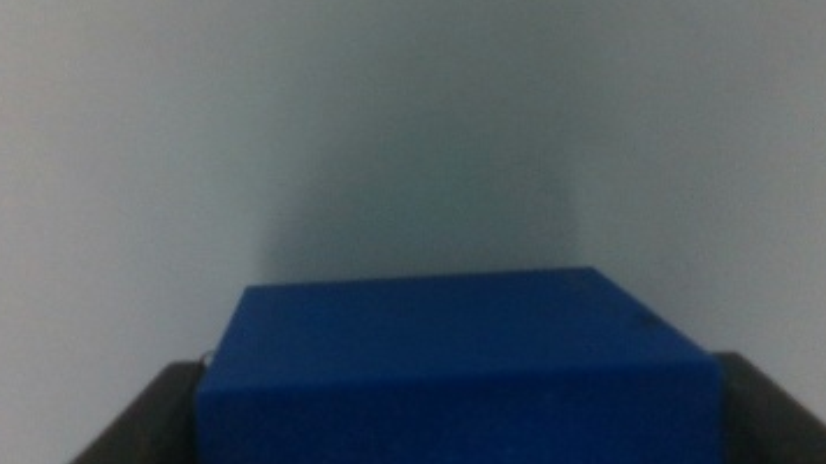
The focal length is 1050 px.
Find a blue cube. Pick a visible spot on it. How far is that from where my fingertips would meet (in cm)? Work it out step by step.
Where the fingertips would meet: pixel (459, 436), depth ~ 11.9 cm
Blue cube: pixel (458, 423), depth ~ 11.0 cm
Forward = object depth - fingertip depth = 11.0 - 11.9 = -0.9 cm
Right of the fingertips ~ 0.0 cm
Down from the fingertips ~ -0.3 cm
Distance = sqrt(forward**2 + right**2 + down**2) = sqrt((-0.9)**2 + 0.0**2 + (-0.3)**2) = 0.9 cm
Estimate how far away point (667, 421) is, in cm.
11.2
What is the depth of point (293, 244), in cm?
16.6
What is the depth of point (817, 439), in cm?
9.5
